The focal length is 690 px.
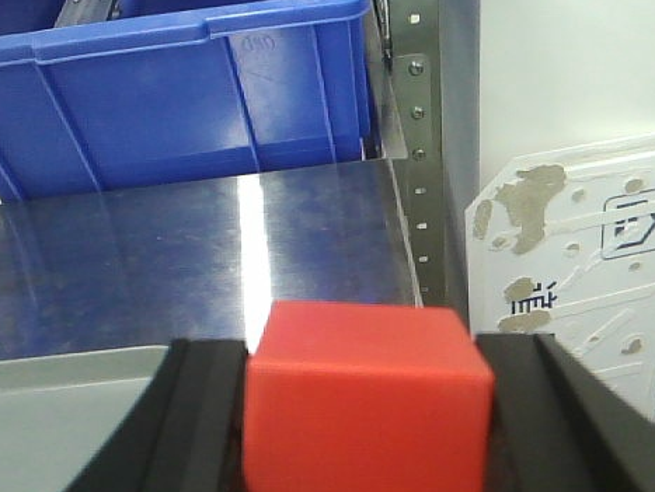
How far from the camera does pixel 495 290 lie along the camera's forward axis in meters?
0.95

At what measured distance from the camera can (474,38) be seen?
2.386 ft

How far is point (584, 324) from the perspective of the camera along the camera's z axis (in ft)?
3.30

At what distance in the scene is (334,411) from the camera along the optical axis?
89 millimetres

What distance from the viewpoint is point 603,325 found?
101.5cm

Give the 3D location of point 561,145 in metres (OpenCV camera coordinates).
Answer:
(0.281, -0.121, 0.821)

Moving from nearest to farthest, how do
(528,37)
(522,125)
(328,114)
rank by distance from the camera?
(328,114)
(528,37)
(522,125)

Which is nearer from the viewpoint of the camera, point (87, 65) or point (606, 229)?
point (87, 65)

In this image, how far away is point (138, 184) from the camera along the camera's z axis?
1.923ft

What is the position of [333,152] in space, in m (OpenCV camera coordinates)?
(0.004, -0.077, 0.566)

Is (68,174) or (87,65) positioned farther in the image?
(68,174)

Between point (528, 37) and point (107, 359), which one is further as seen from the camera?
point (528, 37)

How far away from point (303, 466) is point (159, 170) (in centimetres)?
51.1

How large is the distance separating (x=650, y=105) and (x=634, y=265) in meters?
0.25

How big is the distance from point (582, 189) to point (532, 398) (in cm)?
82.3

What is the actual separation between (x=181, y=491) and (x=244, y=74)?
18.06 inches

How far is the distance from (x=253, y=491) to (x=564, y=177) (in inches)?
32.32

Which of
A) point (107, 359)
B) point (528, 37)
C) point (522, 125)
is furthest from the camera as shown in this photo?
point (522, 125)

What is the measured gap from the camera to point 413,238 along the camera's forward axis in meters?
0.80

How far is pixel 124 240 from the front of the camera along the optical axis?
51.6cm

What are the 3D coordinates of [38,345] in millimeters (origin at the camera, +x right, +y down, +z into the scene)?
(-176, 60, 442)

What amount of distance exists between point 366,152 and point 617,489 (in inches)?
20.37

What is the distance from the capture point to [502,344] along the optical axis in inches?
4.38
